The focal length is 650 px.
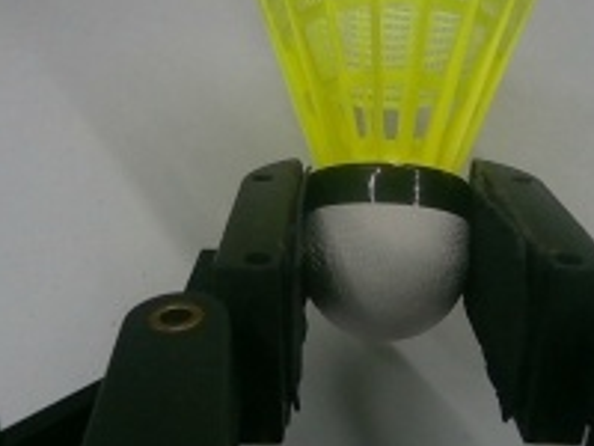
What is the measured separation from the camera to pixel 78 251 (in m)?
0.139

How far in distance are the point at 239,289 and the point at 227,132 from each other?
0.090m

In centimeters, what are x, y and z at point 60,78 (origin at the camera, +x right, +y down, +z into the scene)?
(-6.0, -3.7, 16.7)

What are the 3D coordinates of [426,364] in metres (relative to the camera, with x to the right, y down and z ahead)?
(0.025, 0.027, 0.123)

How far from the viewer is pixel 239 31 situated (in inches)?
6.87

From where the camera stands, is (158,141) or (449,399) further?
(158,141)

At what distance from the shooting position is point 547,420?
7.4cm

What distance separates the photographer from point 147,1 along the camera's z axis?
182 millimetres

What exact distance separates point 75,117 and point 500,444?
120mm

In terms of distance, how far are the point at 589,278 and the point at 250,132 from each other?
10.2 centimetres

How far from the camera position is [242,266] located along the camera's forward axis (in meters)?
0.070

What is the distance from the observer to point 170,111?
160 millimetres

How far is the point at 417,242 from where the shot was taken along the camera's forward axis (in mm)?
77

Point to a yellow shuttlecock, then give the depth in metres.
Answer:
[402, 7], 0.079 metres

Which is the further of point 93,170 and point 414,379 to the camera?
point 93,170

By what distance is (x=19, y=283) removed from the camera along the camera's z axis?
0.136 m

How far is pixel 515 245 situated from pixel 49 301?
9.6 centimetres
